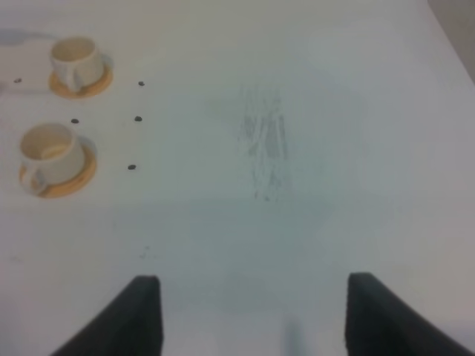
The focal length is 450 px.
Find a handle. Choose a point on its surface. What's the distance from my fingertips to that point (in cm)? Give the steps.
Where the fingertips would meet: at (253, 295), depth ≈ 12.0 cm
Handle: at (32, 174), depth ≈ 41.0 cm
Ahead = object depth - fingertip depth = 41.0 - 12.0 = 29.0 cm
Right of the fingertips ≈ -19.0 cm
Down from the fingertips ≈ -3.6 cm
Distance = sqrt(ahead^2 + right^2 + down^2) = sqrt(29.0^2 + (-19.0)^2 + (-3.6)^2) = 34.9 cm
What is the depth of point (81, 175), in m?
0.443
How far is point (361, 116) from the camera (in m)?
0.507
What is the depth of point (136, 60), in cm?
57.6
